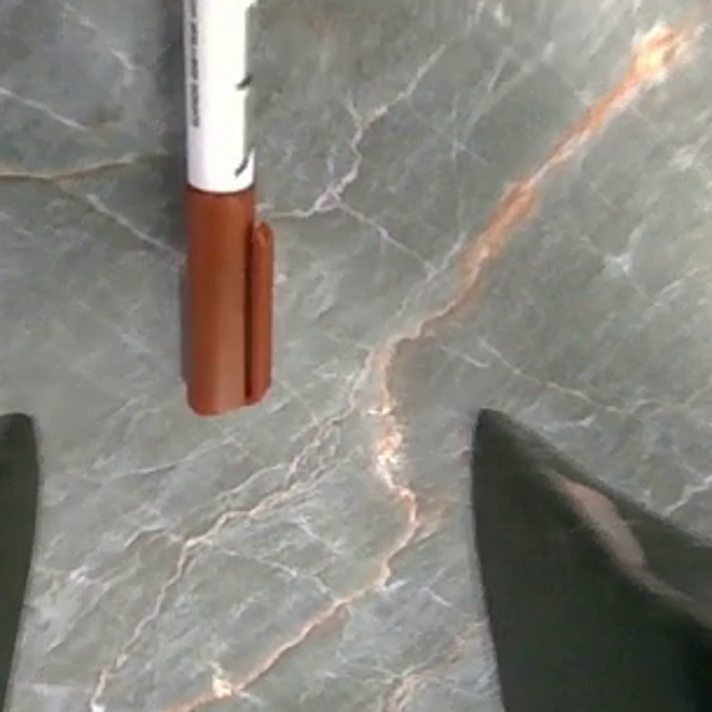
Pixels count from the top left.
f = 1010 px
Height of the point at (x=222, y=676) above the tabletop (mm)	0
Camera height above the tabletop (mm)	151
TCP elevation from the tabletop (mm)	31
